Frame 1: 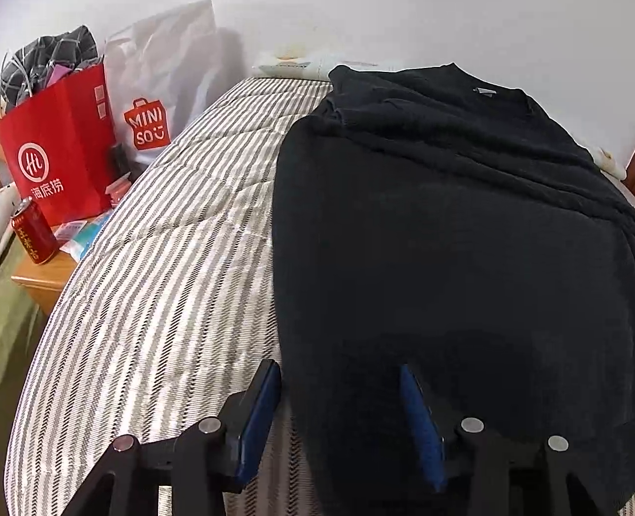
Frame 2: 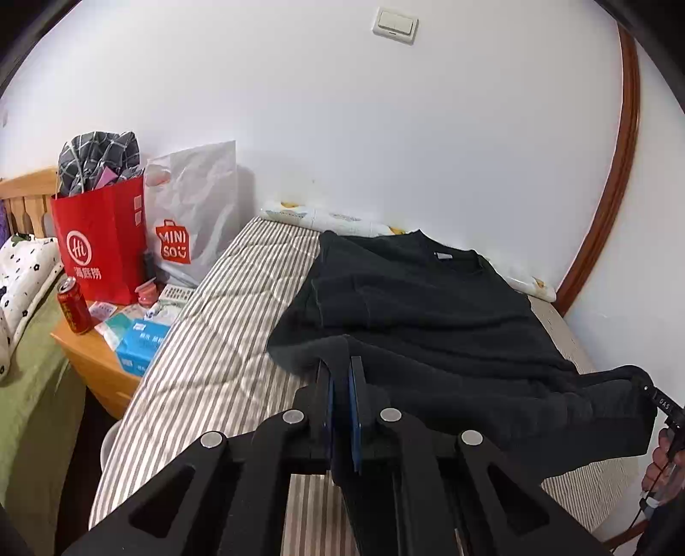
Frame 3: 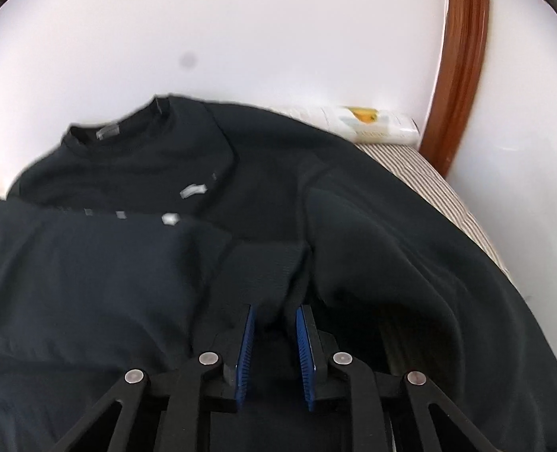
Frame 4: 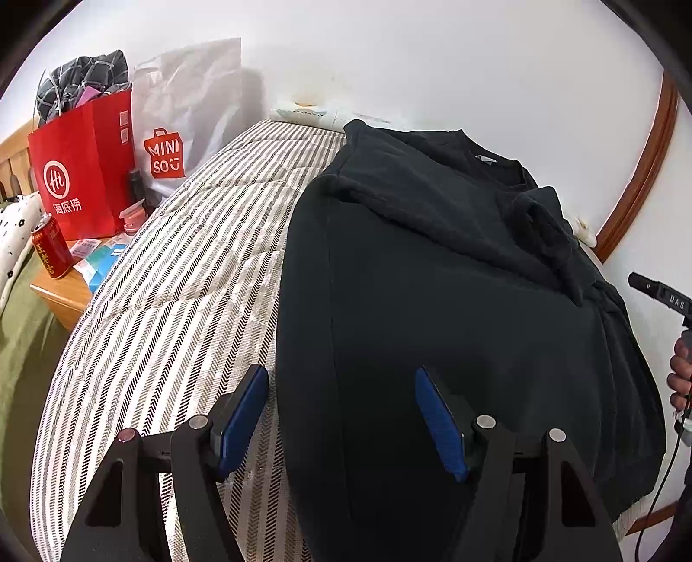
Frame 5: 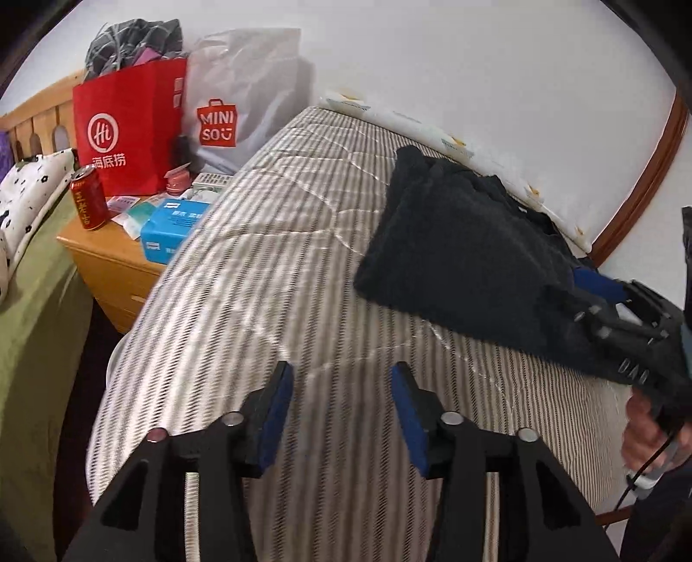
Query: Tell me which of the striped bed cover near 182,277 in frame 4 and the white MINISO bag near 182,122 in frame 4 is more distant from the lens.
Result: the white MINISO bag
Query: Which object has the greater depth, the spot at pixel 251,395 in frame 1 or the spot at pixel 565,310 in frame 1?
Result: the spot at pixel 565,310 in frame 1
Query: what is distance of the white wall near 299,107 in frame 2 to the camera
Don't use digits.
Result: forty-four centimetres
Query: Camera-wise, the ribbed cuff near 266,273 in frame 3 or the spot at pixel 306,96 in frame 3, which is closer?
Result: the ribbed cuff near 266,273 in frame 3
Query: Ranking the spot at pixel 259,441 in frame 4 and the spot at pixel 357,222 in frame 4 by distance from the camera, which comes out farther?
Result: the spot at pixel 357,222 in frame 4
